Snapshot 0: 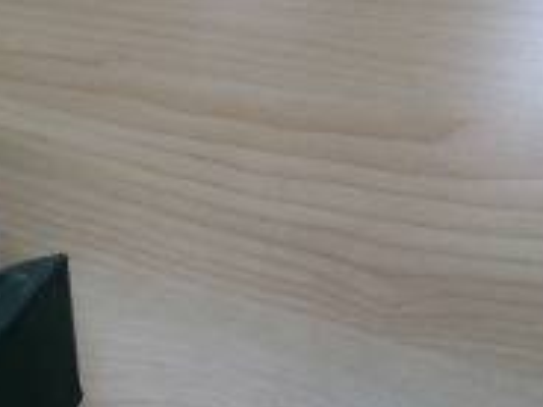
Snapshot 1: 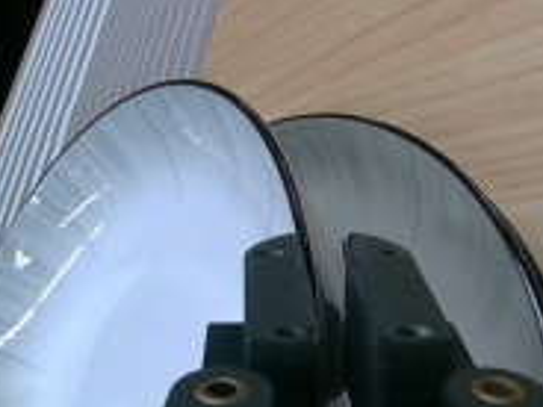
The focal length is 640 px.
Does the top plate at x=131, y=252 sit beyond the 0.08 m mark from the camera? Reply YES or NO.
YES
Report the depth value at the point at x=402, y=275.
0.090 m.
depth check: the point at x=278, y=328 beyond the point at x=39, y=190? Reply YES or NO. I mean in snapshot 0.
NO
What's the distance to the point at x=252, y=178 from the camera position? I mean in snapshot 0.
Its depth is about 0.199 m.
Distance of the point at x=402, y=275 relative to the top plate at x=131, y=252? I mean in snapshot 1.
Best guess: 0.122 m.
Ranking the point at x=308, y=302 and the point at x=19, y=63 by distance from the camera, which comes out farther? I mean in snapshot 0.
The point at x=19, y=63.
